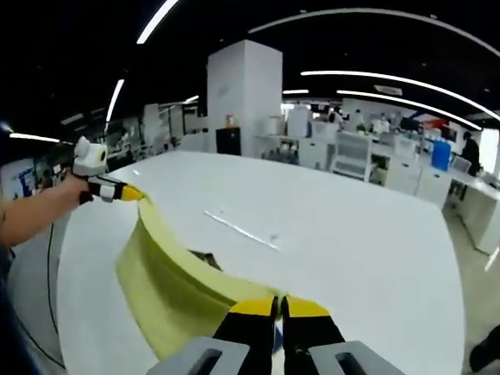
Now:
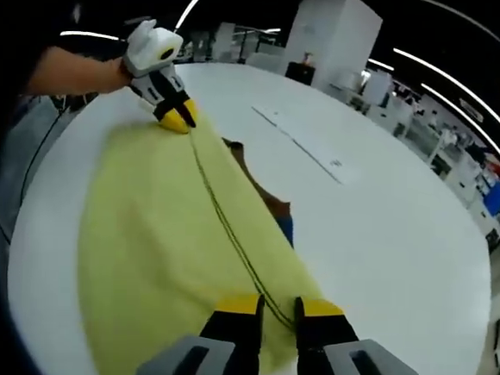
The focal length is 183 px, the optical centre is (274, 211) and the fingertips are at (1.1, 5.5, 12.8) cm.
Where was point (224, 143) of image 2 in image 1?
[195, 255]
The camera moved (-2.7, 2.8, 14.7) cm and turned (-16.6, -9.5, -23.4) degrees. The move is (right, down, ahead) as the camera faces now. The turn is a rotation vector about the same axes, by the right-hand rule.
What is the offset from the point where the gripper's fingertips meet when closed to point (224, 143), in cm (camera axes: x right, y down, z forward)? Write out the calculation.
Match in image 1: (195, 255)
Lens distortion: too large to triangulate
Depth ≈ 22.9 cm
Right of the camera ≈ -6.7 cm
Down from the camera ≈ -9.2 cm
Offset = (right, down, depth) − fingertips = (-6.7, -9.2, 22.9) − (1.1, 5.5, 12.8) = (-7.8, -14.7, 10.1) cm
Would closing now pinch that exact spot? no
